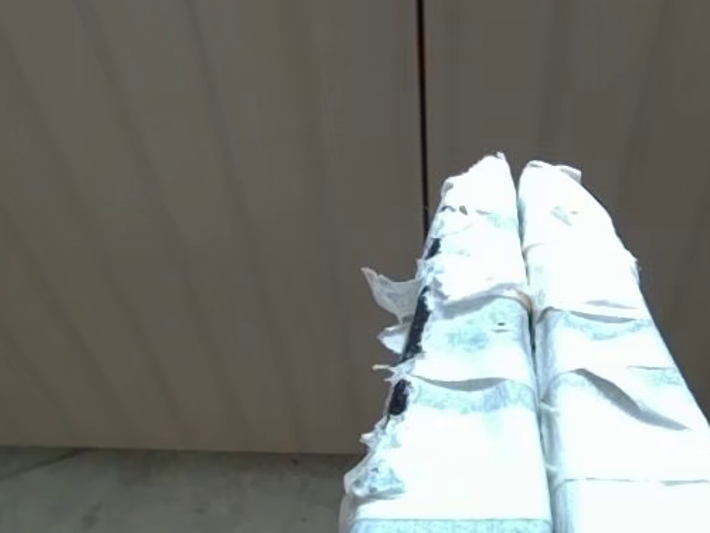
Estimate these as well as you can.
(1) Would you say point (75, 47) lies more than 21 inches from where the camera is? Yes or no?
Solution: no
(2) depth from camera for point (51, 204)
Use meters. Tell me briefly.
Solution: In this image, the depth of point (51, 204) is roughly 0.511 meters.
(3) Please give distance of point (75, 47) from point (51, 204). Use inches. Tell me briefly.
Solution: The distance of point (75, 47) from point (51, 204) is about 4.8 inches.
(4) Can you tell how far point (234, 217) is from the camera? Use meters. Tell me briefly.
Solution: The depth of point (234, 217) is 0.507 meters.
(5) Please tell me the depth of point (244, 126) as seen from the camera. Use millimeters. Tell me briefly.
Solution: Seen from the camera, point (244, 126) lies at a depth of 448 millimeters.
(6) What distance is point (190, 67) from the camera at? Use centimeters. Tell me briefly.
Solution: Point (190, 67) is at a depth of 42.0 centimeters.
